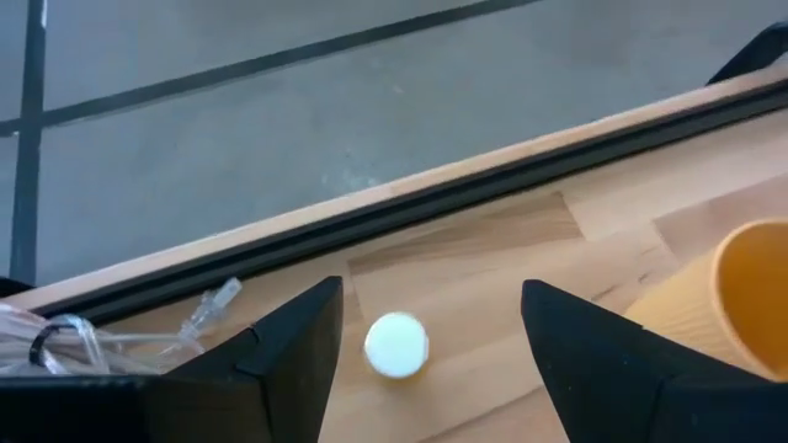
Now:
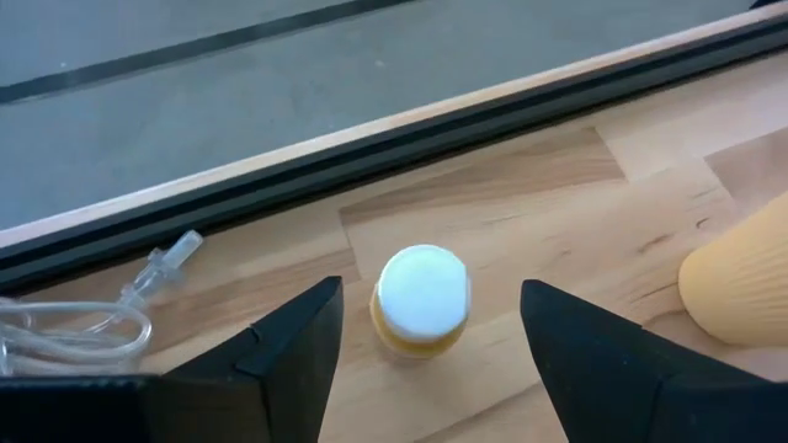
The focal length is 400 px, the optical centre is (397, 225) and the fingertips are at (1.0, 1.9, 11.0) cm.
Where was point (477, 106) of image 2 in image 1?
[460, 179]
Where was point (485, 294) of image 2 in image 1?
[463, 332]
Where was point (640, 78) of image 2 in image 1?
[601, 152]
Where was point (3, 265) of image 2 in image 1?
[96, 302]
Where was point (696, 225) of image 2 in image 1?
[639, 279]
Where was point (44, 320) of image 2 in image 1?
[129, 346]
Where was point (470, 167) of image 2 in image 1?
[455, 227]
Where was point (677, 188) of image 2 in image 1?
[626, 247]
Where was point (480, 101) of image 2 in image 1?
[463, 174]
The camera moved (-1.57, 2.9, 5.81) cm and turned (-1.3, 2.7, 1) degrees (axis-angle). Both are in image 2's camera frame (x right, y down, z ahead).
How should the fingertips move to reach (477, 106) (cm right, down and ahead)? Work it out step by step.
In image 1: (460, 179)
Lens distortion: small
Without the rotation = (460, 179) rotated by (1.3, -2.7, -1) degrees = (440, 169)
Disparity in y = 169 − 106 = 63 px
Pixels from centre = 169 − 225 = -56 px
Depth = (focal length × move down − pixels from centre × move ahead) ÷ disparity = (400 × 2.9 − (-56) × 5.81) ÷ 63 = (1160 − (-325.36)) ÷ 63 = 1485.36 ÷ 63 = 23.6 cm
Right of the camera = (x − centre x) × depth ÷ focal length = (477 − 397) × 23.6 ÷ 400 = 4.7 cm
Down from the camera = (y − centre y) × depth ÷ focal length = (106 − 225) × 23.6 ÷ 400 = -7.0 cm
From the fingertips = (right, down, depth) − fingertips = (4.7, -7.0, 23.6) − (1.0, 1.9, 11.0) = (3.7, -8.9, 12.6) cm
Would closing now pinch that exact spot? no
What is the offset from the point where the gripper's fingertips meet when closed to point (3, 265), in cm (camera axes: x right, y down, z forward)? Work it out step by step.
In image 1: (96, 302)
Lens distortion: small
Without the rotation = (96, 302) rotated by (1.3, -2.7, -1) degrees = (68, 301)
Disparity in x = 68 − 3 = 65 px
Pixels from centre = 68 − 397 = -329 px
Depth = (focal length × move right − pixels from centre × move ahead) ÷ disparity = (400 × (-1.57) − (-329) × 5.81) ÷ 65 = (-628 − (-1911.49)) ÷ 65 = 1283.49 ÷ 65 = 19.7 cm
Right of the camera ≈ -19.7 cm
Down from the camera ≈ 2.0 cm
From the fingertips = (right, down, depth) − fingertips = (-19.7, 2.0, 19.7) − (1.0, 1.9, 11.0) = (-20.7, 0.1, 8.7) cm
Would closing now pinch that exact spot? no
